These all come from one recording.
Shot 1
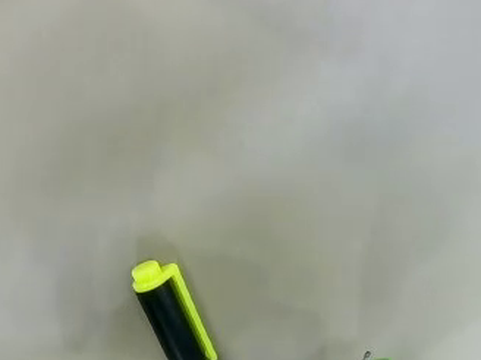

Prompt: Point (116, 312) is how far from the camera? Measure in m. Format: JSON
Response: {"result_m": 0.154}

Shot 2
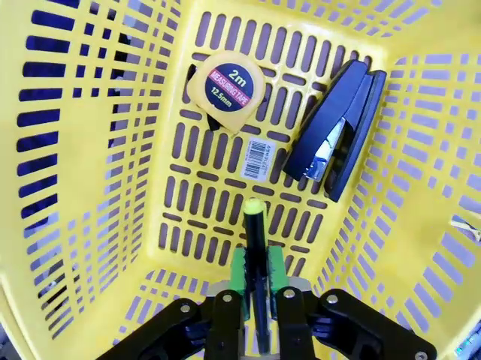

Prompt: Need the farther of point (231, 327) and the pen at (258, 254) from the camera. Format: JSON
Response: {"result": "pen at (258, 254)"}

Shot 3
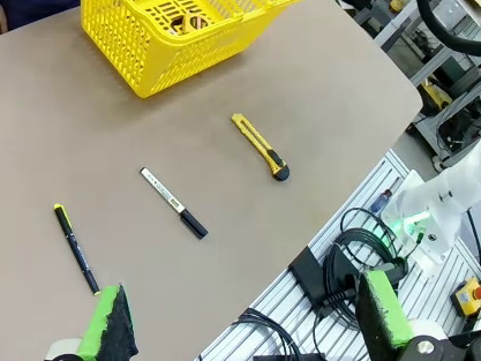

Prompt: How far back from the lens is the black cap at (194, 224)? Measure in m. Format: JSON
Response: {"result_m": 0.607}

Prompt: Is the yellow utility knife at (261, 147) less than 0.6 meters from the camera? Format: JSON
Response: {"result": false}

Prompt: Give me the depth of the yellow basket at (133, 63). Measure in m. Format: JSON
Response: {"result_m": 0.603}

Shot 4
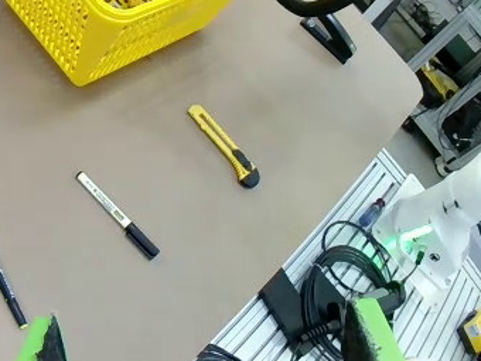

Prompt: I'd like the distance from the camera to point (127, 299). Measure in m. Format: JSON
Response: {"result_m": 0.567}

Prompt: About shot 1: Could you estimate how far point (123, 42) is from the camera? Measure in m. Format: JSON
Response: {"result_m": 0.139}

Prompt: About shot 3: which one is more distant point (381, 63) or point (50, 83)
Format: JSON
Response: {"result": "point (381, 63)"}

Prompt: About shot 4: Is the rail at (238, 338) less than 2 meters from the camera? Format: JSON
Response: {"result": true}

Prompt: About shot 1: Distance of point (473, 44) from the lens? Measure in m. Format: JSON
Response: {"result_m": 0.144}

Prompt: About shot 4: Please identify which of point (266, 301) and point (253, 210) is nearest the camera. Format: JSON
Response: {"result": "point (253, 210)"}

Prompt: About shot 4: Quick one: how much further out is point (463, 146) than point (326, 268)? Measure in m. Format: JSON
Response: {"result_m": 1.586}

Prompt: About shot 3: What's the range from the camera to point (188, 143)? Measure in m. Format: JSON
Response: {"result_m": 0.675}

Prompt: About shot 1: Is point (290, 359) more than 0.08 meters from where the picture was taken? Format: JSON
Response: {"result": true}

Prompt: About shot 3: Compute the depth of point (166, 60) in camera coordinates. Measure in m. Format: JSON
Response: {"result_m": 0.559}

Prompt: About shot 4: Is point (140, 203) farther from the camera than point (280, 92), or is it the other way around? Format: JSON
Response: {"result": "point (280, 92)"}

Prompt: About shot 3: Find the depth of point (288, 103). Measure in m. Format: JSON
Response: {"result_m": 0.820}

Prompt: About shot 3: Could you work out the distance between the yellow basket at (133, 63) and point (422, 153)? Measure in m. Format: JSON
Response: {"result_m": 2.364}

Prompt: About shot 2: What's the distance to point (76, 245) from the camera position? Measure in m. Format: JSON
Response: {"result_m": 0.162}

